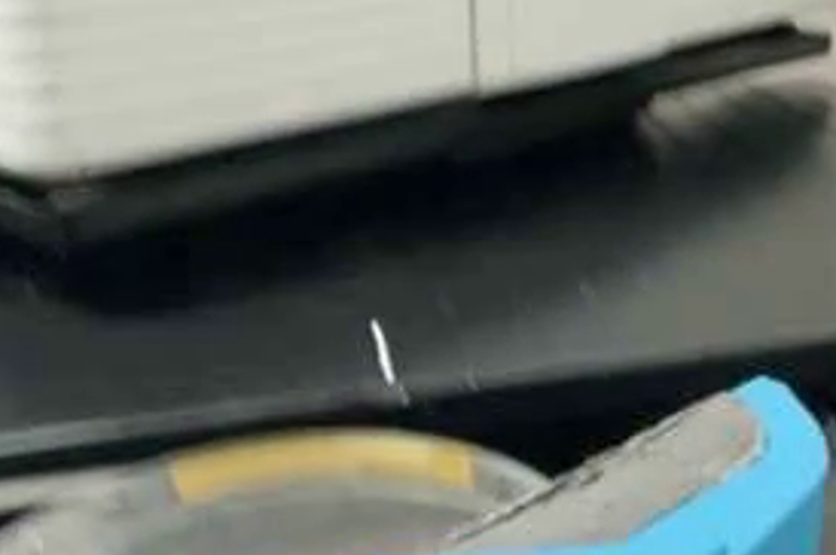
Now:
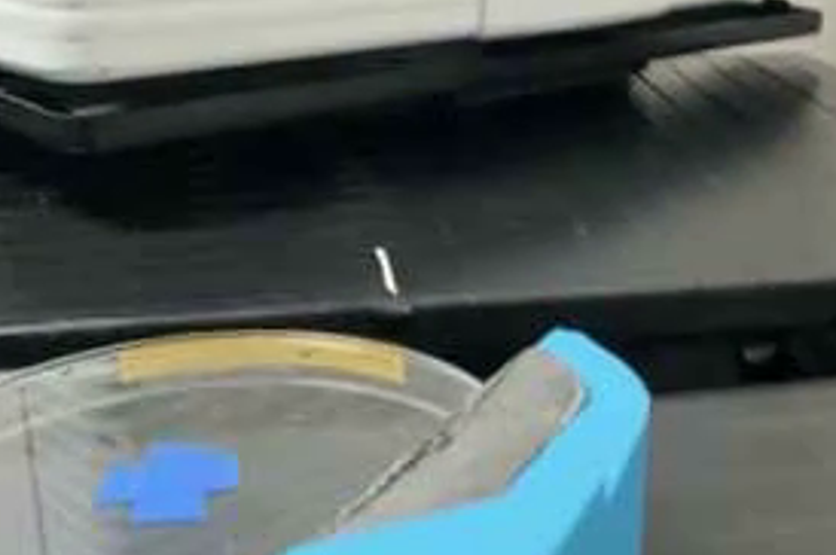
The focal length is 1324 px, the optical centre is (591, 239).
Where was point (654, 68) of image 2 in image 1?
[659, 103]
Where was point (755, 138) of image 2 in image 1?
[765, 175]
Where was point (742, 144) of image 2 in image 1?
[753, 183]
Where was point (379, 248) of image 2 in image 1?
[374, 324]
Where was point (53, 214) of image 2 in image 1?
[42, 306]
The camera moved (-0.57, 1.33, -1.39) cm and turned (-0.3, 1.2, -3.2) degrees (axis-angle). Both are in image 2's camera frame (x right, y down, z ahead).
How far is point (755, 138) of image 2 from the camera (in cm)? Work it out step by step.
Same point in image 1: (765, 175)
Lens distortion: small
With the camera's turn undone = (765, 175) rotated by (0.3, -1.2, 3.2) degrees = (740, 177)
Parallax in y = 177 - 138 = 39 px
Pixels from centre = 177 - 239 = -62 px
Depth = (focal length · move down - pixels from centre · move ahead) / parallax = (1324 · 1.33 - (-62) · (-1.39)) / 39 = (1760.92 - 86.18) / 39 = 1674.74 / 39 = 42.9 cm
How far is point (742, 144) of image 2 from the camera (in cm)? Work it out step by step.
Same point in image 1: (753, 183)
Lens distortion: small
With the camera's turn undone = (753, 183) rotated by (0.3, -1.2, 3.2) degrees = (728, 185)
Parallax in y = 185 - 144 = 41 px
Pixels from centre = 185 - 239 = -54 px
Depth = (focal length · move down - pixels from centre · move ahead) / parallax = (1324 · 1.33 - (-54) · (-1.39)) / 41 = (1760.92 - 75.06) / 41 = 1685.86 / 41 = 41.1 cm
